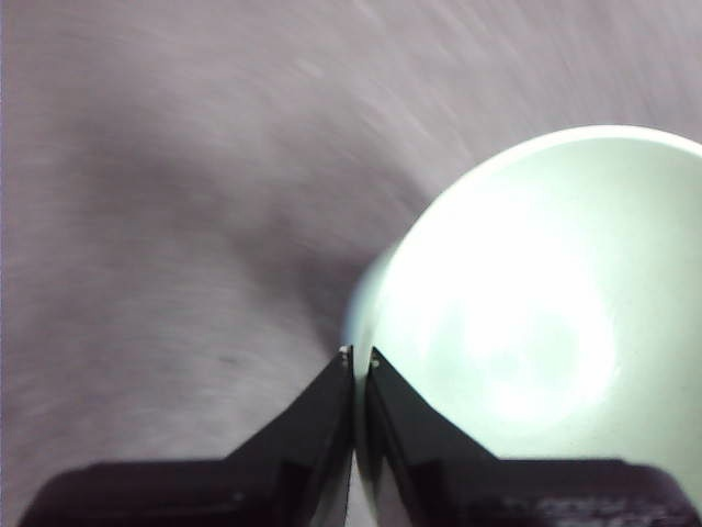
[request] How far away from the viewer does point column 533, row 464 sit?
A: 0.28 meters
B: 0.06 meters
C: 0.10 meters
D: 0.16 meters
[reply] B: 0.06 meters
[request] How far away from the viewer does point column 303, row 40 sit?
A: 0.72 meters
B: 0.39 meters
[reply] B: 0.39 meters
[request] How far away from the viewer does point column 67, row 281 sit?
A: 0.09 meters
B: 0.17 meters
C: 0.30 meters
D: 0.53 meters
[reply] C: 0.30 meters
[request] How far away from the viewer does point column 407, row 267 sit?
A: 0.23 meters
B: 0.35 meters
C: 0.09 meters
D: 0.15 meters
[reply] D: 0.15 meters
